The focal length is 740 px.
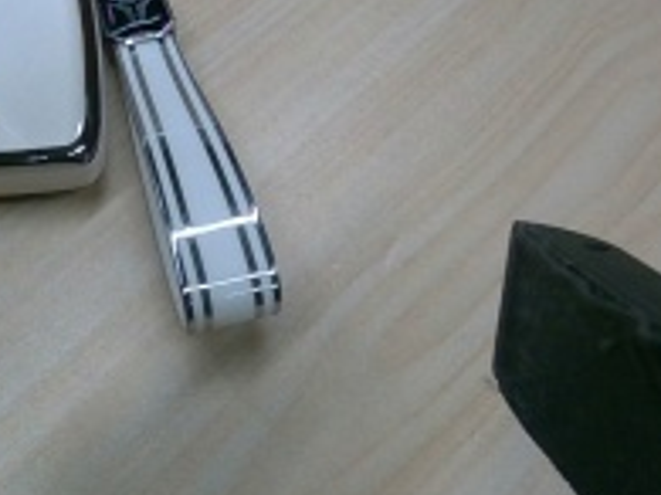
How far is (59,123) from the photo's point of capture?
142mm

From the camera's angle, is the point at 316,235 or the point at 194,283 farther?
the point at 316,235

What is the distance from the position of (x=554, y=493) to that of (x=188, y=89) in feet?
0.344

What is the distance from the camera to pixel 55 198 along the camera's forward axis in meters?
0.149

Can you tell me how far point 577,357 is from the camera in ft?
0.287

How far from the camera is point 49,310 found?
13.8cm

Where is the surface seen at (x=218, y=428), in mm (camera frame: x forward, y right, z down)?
(136, -21, 33)

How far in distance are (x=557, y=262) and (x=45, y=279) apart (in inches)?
3.79

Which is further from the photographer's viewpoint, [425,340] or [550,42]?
[550,42]

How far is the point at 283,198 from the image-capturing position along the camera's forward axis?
0.159m

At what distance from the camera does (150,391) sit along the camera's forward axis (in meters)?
0.136

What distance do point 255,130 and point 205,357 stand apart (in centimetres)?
5.4

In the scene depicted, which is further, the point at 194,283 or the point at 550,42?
the point at 550,42

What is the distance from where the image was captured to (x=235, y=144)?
0.534 ft

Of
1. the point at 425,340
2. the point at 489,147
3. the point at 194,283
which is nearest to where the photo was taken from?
the point at 194,283

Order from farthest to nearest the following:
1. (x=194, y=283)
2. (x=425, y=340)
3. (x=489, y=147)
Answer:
(x=489, y=147) > (x=425, y=340) > (x=194, y=283)

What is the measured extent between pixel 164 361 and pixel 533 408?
0.230 ft

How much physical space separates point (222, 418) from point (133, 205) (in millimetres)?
48

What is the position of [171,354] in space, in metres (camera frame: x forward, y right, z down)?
(0.140, -0.031, 0.021)

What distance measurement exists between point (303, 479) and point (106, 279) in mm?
53

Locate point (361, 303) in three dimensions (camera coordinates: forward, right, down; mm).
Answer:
(152, 5, 11)

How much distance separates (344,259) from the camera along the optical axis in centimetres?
15.6

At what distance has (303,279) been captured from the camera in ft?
0.499
